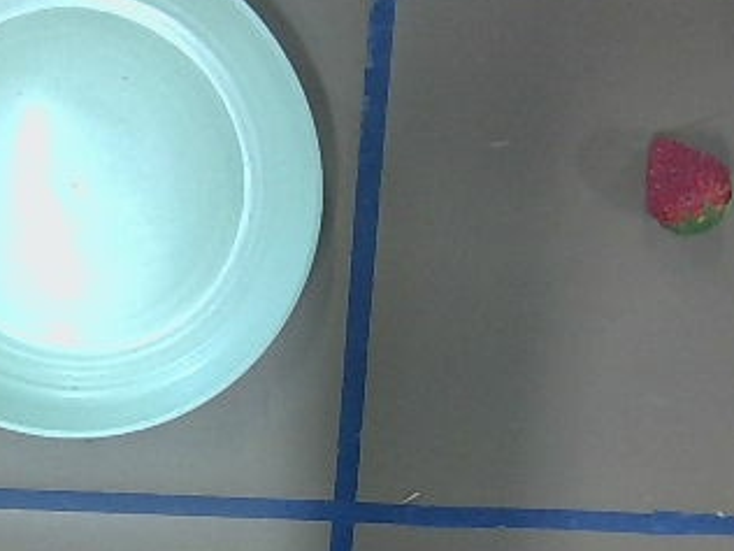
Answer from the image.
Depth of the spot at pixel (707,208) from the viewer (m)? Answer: 0.431 m
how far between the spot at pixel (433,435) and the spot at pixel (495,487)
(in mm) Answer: 37 mm
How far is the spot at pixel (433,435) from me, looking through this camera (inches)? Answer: 18.5 in
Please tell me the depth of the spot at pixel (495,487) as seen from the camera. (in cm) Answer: 47.9 cm
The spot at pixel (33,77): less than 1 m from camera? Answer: yes
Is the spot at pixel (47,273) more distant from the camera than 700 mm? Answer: no
